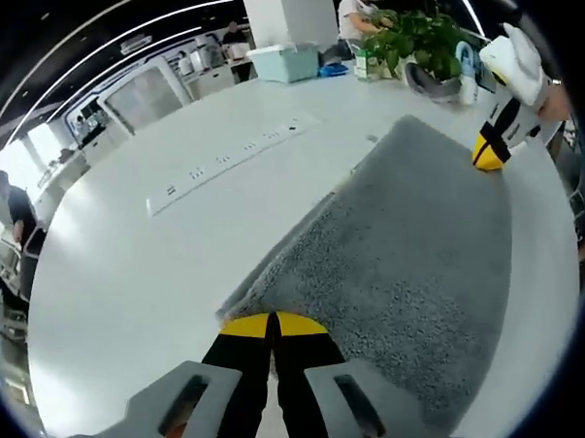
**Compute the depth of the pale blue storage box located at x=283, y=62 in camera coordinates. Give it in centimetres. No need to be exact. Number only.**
48

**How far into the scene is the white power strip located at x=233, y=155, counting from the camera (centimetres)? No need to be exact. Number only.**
27

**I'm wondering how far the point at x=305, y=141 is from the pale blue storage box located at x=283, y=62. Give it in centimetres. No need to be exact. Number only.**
43

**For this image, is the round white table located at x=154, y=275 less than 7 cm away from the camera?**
No.

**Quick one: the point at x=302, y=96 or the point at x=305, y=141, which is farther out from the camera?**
point at x=302, y=96

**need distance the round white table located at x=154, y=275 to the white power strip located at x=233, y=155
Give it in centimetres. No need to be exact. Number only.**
19

